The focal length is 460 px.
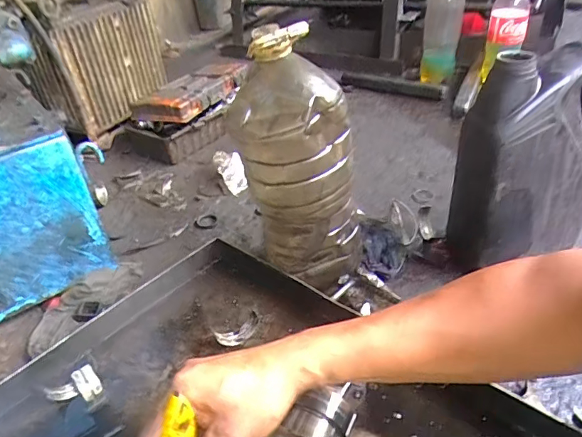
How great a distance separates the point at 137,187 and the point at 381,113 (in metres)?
0.698

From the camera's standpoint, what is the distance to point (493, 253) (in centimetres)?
74.4

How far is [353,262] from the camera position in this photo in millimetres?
744

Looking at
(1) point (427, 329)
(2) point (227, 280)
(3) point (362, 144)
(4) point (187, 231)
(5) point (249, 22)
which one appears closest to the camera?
(1) point (427, 329)

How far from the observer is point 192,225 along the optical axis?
962mm

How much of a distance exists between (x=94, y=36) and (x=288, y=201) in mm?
872

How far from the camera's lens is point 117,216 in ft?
3.404

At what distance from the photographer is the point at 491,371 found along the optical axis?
0.321 meters

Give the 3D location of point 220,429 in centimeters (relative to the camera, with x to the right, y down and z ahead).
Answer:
(-4.8, 14.6, 31.8)

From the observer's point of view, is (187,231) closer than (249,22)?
Yes

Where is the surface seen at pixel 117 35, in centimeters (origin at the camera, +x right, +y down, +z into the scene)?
(-47.3, -49.9, 125.8)

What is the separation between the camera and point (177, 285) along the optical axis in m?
0.820

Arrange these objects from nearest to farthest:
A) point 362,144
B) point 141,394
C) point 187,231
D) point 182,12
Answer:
point 141,394 → point 187,231 → point 362,144 → point 182,12

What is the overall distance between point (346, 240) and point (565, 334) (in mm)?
425

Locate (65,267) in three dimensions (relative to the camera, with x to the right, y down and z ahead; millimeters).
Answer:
(-372, 81, 758)

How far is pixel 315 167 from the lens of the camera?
23.89 inches

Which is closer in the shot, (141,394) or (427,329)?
(427,329)

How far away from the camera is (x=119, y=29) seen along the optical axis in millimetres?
1258

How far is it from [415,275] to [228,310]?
0.317m

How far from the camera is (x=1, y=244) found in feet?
2.214

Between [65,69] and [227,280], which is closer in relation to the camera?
[227,280]

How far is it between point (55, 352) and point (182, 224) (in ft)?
1.232

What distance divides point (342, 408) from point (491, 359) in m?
0.205
